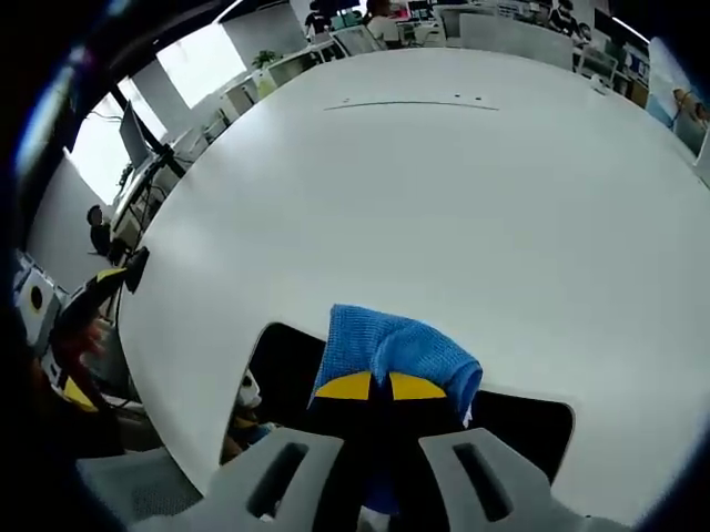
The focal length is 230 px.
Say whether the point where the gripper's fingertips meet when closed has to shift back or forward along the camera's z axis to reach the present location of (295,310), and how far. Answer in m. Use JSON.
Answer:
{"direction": "forward", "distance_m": 0.044}

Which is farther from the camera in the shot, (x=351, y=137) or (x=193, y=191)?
(x=193, y=191)

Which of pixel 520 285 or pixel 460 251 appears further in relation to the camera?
pixel 460 251

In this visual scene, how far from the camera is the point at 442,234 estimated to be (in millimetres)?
170

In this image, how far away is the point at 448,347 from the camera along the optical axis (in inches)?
4.30

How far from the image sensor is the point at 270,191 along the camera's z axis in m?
0.263

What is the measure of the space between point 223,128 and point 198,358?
4.907m

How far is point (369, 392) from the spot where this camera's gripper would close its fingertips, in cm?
3.9

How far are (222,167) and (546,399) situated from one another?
57.0 centimetres

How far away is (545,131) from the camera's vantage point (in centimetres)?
20.0

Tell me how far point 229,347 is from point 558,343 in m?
0.256

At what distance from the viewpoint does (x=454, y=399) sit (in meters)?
0.097

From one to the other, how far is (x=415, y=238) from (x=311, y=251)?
88mm

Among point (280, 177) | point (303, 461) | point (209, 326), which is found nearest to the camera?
point (303, 461)

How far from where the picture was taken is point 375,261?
0.570 ft

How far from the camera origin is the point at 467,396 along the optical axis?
9.9 centimetres

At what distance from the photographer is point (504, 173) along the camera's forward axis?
0.599 ft

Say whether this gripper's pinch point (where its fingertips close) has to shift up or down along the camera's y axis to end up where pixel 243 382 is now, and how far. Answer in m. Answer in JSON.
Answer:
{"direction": "down", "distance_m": 0.035}

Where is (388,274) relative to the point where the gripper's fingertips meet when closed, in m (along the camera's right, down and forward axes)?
(0.004, -0.052, 0.038)

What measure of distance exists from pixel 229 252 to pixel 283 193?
93 mm

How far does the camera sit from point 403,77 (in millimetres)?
374

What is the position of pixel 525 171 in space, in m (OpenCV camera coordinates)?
(0.156, -0.098, 0.177)

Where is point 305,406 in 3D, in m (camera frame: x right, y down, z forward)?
(-0.041, 0.090, 0.132)

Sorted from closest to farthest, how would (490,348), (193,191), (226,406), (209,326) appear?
(490,348), (226,406), (209,326), (193,191)

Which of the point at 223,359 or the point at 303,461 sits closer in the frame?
the point at 303,461

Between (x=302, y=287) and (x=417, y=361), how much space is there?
10.9 cm

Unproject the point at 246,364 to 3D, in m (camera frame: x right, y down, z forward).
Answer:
(-0.098, 0.077, 0.161)
